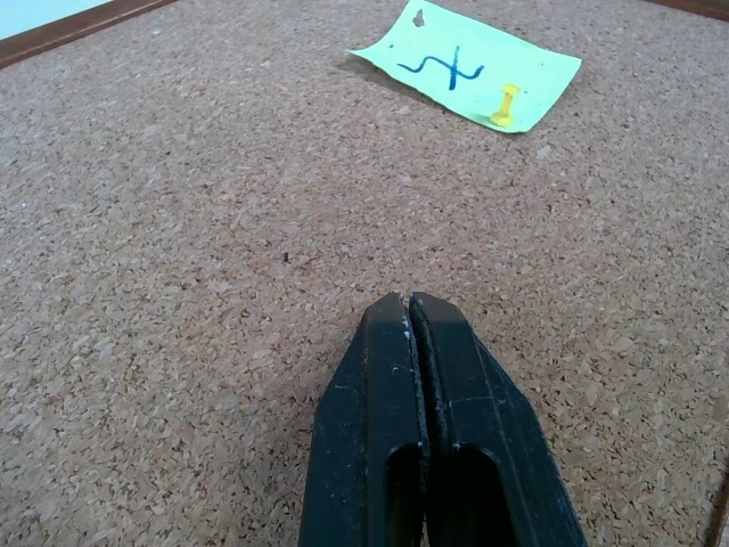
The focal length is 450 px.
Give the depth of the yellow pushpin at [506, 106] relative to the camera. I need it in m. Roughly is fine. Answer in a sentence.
It's about 0.16 m away.
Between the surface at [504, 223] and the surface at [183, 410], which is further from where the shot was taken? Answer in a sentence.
My answer is the surface at [504, 223].
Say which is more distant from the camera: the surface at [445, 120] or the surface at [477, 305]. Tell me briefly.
The surface at [445, 120], by depth.
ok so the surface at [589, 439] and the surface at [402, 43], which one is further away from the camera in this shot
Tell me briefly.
Farther: the surface at [402, 43]
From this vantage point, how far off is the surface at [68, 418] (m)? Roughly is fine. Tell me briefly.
0.09 m, roughly.
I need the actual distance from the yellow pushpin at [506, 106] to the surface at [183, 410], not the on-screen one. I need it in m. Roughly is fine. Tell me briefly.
Straight line: 0.14 m.
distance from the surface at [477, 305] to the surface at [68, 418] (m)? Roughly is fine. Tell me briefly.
Close to 0.09 m.
